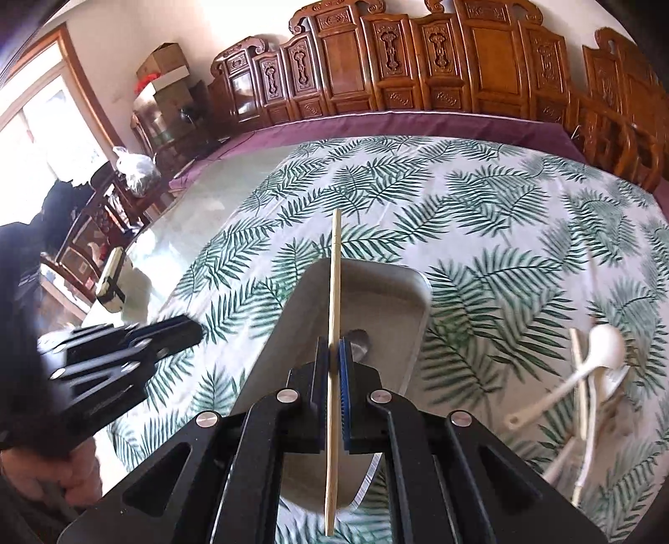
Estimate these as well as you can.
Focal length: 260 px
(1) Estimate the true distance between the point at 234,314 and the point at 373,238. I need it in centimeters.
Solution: Around 20.7 cm, point to point.
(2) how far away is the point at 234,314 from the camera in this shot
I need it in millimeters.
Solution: 318 mm from the camera.
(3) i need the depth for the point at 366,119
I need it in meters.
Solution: Looks like 0.933 m.
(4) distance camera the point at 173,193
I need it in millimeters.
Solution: About 1348 mm.
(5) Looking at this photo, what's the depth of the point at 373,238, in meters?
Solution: That's 0.329 m.
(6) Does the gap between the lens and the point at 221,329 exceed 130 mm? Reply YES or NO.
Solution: YES
